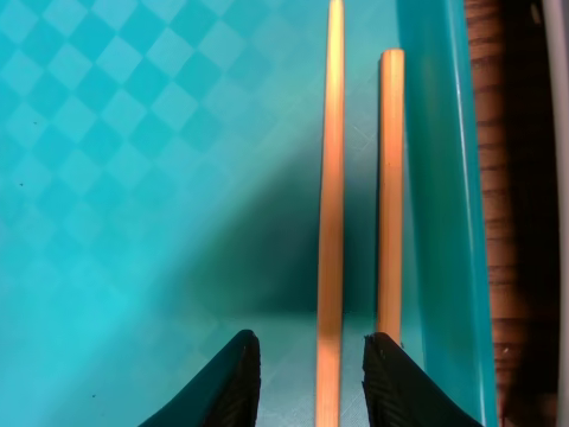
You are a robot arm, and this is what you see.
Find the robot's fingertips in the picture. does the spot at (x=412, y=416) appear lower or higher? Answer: lower
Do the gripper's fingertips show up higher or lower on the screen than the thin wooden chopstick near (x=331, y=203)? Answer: lower
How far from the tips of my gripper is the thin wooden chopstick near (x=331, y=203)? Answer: 4.5 centimeters
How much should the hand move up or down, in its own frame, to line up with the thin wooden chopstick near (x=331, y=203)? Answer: up by 2.4 centimeters
